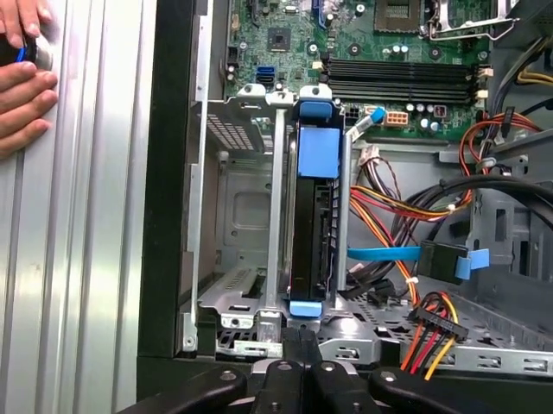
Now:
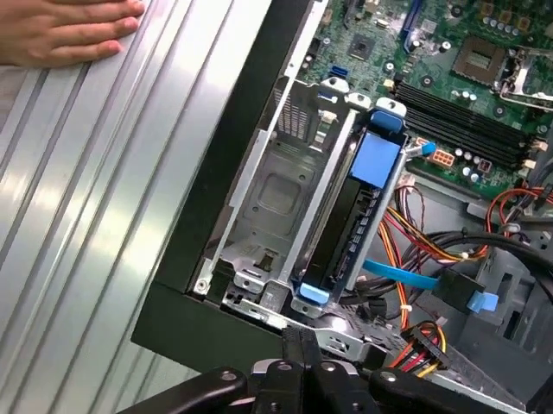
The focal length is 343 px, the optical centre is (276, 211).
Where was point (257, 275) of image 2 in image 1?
[246, 308]
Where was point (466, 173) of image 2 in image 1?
[425, 125]
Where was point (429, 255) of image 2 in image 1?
[416, 219]
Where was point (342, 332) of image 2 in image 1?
[351, 335]
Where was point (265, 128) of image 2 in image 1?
[196, 161]
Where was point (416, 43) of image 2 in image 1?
[330, 16]
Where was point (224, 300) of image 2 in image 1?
[217, 348]
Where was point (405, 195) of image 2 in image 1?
[373, 167]
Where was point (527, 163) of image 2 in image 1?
[480, 94]
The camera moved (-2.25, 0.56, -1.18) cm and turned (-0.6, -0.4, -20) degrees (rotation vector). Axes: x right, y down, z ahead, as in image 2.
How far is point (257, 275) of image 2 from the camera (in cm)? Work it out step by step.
Same point in image 1: (246, 308)
Lens distortion: small
Corrected for the turn = (246, 308) rotated by (0.6, 0.4, 20) degrees = (218, 288)
Shift in x = 218 - 257 = -39 px
Pixels from centre = 218 - 276 = -58 px
Depth = (focal length · move right - pixels from centre · move ahead) / shift = (343 · (-2.25) - (-58) · (-1.18)) / (-39) = (-771.75 - 68.44) / (-39) = -840.19 / (-39) = 21.5 cm
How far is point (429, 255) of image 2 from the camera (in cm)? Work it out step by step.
Same point in image 1: (416, 219)
Lens distortion: small
Corrected for the turn = (416, 219) rotated by (0.6, 0.4, 20) degrees = (408, 263)
Shift in x = 408 - 429 = -21 px
Pixels from centre = 408 - 276 = 132 px
Depth = (focal length · move right - pixels from centre · move ahead) / shift = (343 · (-2.25) - 132 · (-1.18)) / (-21) = (-771.75 - (-155.76)) / (-21) = -615.99 / (-21) = 29.3 cm
